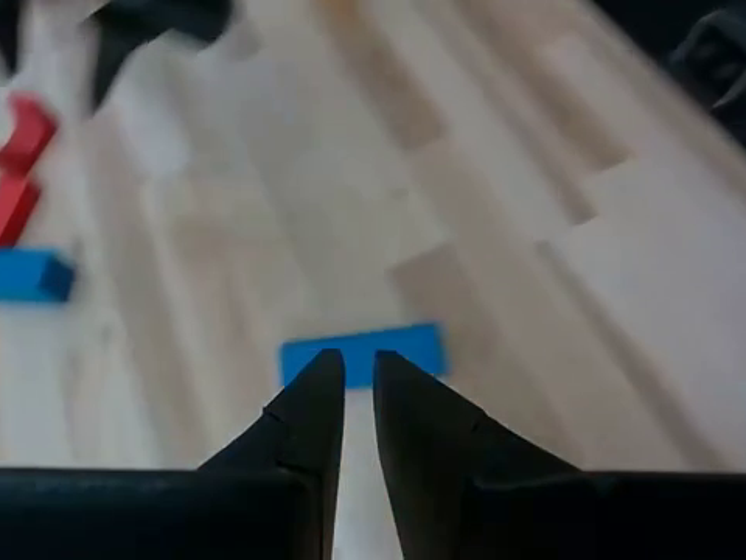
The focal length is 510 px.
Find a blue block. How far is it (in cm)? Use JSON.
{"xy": [414, 341], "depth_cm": 28.1}
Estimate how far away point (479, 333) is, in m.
0.291
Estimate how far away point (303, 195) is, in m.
0.351
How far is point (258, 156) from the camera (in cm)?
37.1
